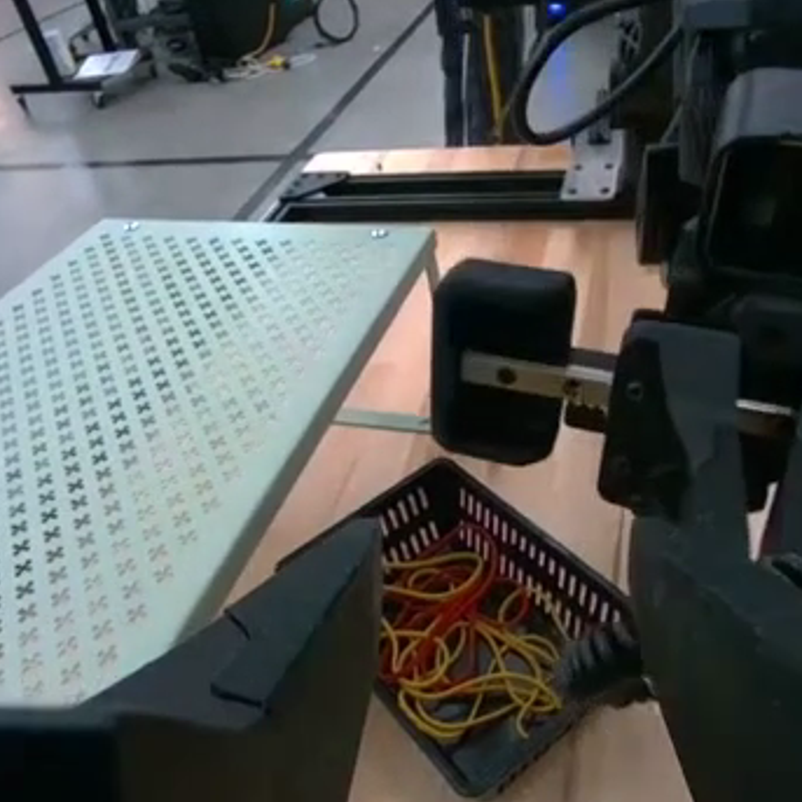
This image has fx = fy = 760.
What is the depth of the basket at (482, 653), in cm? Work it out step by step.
Physical size ≈ 15.2 cm
Opposite edges: (373, 498), (569, 727)
Size in pixels = √((569 − 373)² + (727 − 498)²) = 301 px
Distance = focal length × physical size / size in pixels = 760 × 15.2 / 301 = 38.4 cm
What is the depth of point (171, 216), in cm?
298.6
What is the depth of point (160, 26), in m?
4.367
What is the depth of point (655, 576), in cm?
9.5
